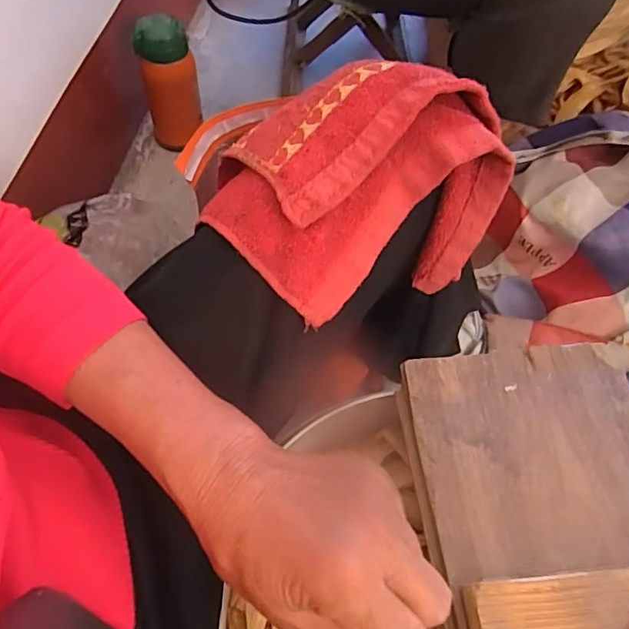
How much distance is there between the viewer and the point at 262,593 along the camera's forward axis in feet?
0.792

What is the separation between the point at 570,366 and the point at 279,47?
0.841m

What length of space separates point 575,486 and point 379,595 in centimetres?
20.0

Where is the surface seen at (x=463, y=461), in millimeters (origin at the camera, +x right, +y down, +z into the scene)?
(96, 95, 374)

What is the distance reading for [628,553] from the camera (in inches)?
13.96

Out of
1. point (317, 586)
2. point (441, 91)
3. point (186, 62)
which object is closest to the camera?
point (317, 586)

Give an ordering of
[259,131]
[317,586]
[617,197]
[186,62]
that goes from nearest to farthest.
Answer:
1. [317,586]
2. [259,131]
3. [617,197]
4. [186,62]

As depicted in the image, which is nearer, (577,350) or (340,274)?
(340,274)

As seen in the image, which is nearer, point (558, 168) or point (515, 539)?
point (515, 539)

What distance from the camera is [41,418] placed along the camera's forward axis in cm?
34.3

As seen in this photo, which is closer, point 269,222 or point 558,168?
point 269,222

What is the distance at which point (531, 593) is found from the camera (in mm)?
324

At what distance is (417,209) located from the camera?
0.402m

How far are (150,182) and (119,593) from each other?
0.702m

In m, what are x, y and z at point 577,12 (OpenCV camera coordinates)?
(0.238, -0.274, 0.509)

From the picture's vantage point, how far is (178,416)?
0.272 m

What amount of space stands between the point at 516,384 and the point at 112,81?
0.678 meters

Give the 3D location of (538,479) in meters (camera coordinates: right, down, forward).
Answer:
(0.143, 0.105, 0.372)

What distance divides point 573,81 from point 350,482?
2.393ft

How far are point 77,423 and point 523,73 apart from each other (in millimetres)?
532

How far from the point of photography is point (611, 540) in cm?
35.7

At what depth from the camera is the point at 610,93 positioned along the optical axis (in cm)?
78.3

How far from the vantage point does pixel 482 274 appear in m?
0.763
